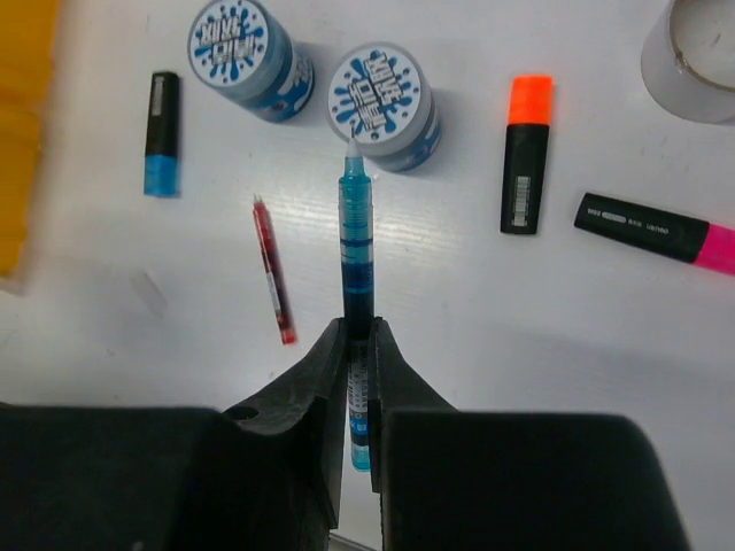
The z-distance from the camera to the point at (569,278) is 30.4 centimetres.
Of the point at (649,84) and the point at (87,87), the lower depth value goes to the point at (649,84).
The scene depth at the point at (418,292) is 33.2 centimetres.
Seen from the camera, the point at (494,208) lies at a depth of 31.7 centimetres.
The offset in depth of the point at (455,119) relative to the point at (409,124) is 6.1 centimetres.
